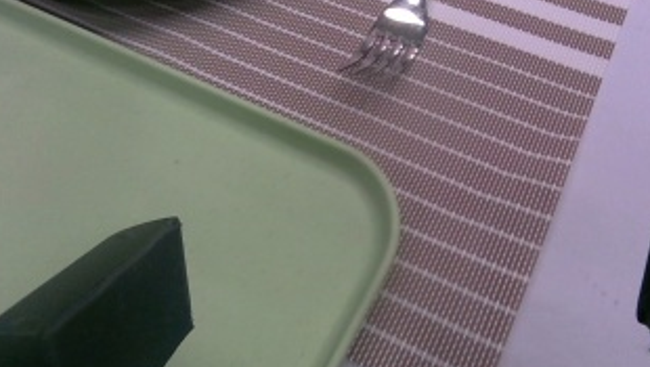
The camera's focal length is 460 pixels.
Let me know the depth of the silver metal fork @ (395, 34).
0.206 meters
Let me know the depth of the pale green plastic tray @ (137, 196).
0.181 meters
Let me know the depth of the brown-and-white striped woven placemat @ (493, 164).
0.173 meters
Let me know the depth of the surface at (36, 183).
0.189 meters
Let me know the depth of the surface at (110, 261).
0.074 meters
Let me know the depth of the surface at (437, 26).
0.207 meters
